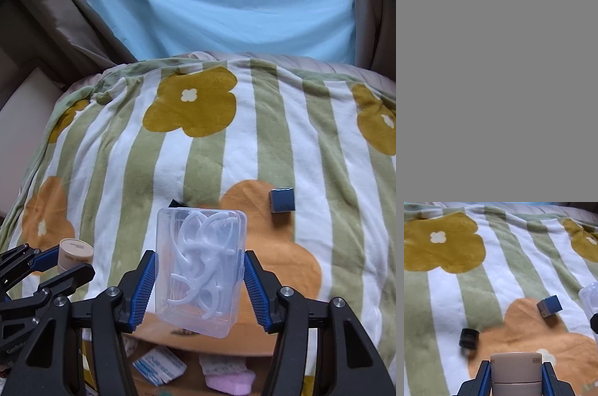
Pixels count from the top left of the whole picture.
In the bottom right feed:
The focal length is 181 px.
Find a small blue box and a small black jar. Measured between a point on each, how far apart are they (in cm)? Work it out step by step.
Small blue box: pixel (550, 306), depth ≈ 40.1 cm
Small black jar: pixel (469, 338), depth ≈ 33.1 cm
Difference across the image ≈ 17.7 cm
Depth difference = 40.1 - 33.1 = 7.0 cm
Straight-line distance = sqrt(difference across the image^2 + depth difference^2) = sqrt(17.7^2 + 7.0^2) = 19.0 cm
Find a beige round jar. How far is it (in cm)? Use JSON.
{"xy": [517, 379], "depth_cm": 10.5}
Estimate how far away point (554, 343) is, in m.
0.389
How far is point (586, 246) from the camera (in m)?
0.615
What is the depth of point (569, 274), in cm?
52.0
